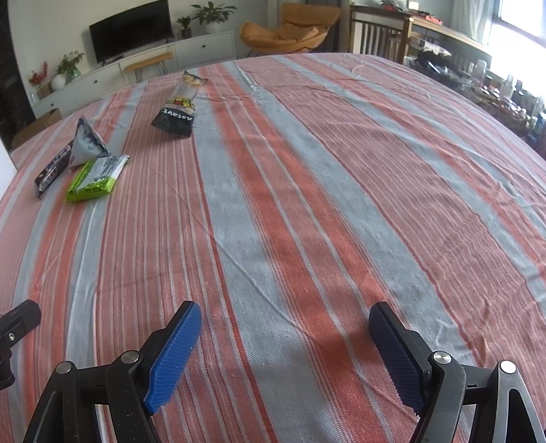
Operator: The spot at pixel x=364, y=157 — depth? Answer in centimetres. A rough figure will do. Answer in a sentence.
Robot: I'd say 21 centimeters.
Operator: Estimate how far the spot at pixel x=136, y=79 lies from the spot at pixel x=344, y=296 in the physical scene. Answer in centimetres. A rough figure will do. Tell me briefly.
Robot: Estimated: 288 centimeters.
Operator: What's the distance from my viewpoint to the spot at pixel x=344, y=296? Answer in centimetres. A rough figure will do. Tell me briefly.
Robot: 12 centimeters or so.
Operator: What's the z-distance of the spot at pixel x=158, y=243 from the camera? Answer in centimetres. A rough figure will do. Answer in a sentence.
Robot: Its depth is about 15 centimeters.
